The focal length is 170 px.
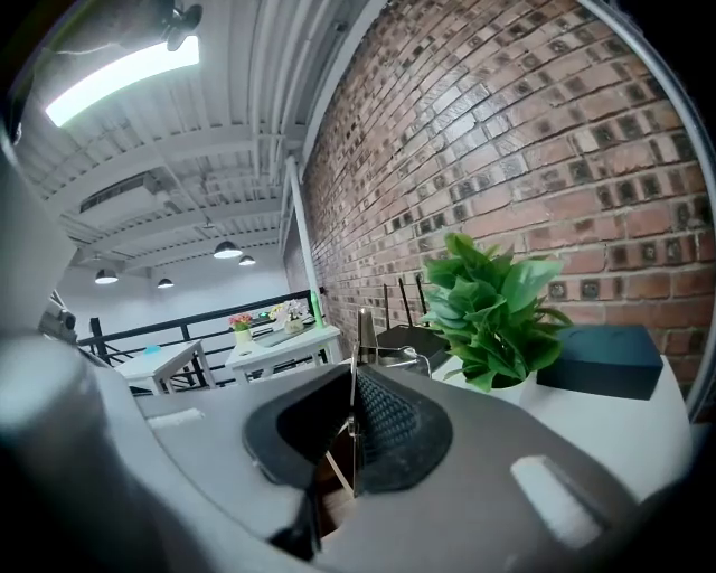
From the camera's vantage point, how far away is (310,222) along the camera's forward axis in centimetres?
179.2

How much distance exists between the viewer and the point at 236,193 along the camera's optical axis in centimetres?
240.1

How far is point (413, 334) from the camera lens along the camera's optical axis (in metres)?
0.525

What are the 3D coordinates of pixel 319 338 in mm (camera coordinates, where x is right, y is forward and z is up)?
(-186, 821, -282)

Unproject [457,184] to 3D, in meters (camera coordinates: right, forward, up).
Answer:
(0.299, 0.414, 0.293)

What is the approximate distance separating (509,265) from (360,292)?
958 millimetres

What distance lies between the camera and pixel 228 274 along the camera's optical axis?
385.7 centimetres

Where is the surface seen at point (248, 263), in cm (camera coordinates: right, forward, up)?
(-286.0, 404.8, 51.8)

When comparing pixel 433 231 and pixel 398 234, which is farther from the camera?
pixel 398 234

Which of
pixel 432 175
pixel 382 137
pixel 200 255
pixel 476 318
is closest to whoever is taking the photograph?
pixel 476 318

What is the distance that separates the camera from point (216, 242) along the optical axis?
142.87 inches

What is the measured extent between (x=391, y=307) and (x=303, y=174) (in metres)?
1.806

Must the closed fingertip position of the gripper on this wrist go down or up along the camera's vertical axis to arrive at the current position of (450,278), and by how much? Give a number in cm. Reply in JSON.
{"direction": "up", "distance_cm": 5.9}

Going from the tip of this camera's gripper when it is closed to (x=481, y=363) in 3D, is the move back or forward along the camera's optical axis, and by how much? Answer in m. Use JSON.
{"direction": "forward", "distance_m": 0.072}

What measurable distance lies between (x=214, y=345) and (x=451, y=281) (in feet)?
7.029

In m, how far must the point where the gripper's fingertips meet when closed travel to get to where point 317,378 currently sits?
0.026

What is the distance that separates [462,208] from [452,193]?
0.060 meters

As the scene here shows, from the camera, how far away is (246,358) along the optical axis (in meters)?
0.664

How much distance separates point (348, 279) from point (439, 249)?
0.772 metres

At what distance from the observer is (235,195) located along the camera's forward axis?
2.451 m

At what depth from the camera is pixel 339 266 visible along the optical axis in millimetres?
1326

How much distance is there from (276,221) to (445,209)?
419.4 centimetres

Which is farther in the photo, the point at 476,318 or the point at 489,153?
the point at 489,153

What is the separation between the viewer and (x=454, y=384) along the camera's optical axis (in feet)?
0.985

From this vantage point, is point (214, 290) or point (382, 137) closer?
point (382, 137)

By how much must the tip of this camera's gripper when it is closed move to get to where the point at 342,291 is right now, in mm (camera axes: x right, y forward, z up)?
(-100, 1260, -17)

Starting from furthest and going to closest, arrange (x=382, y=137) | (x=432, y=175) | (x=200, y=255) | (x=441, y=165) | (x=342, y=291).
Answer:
(x=200, y=255) > (x=342, y=291) > (x=382, y=137) > (x=432, y=175) > (x=441, y=165)
